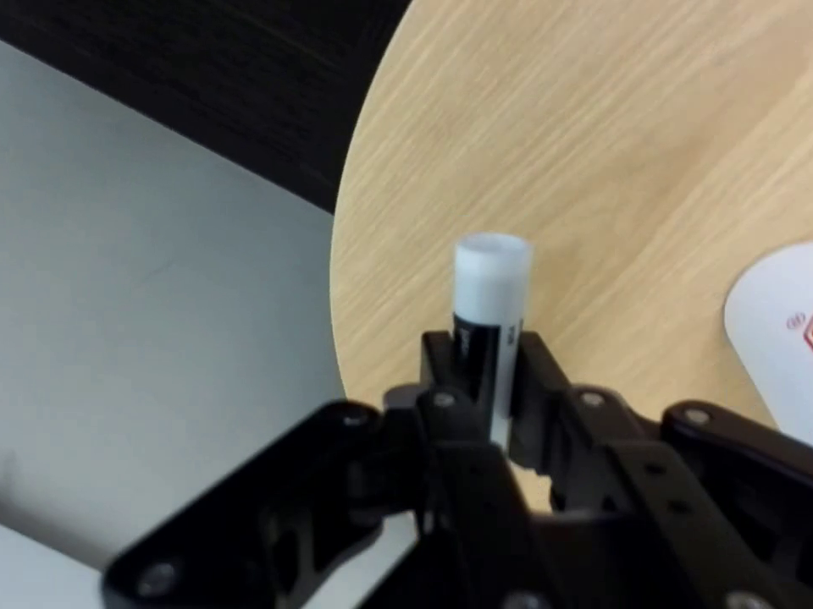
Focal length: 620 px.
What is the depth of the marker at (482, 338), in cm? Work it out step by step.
Physical size ≈ 1.6 cm
Endpoints: (453, 336), (518, 342)
Size in pixels = √((518 − 453)² + (342 − 336)²) = 65 px
Depth = focal length × physical size / size in pixels = 620 × 1.6 / 65 = 15.3 cm
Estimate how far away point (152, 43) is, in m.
1.116
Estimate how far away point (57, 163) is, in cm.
85.5
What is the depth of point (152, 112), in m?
1.113
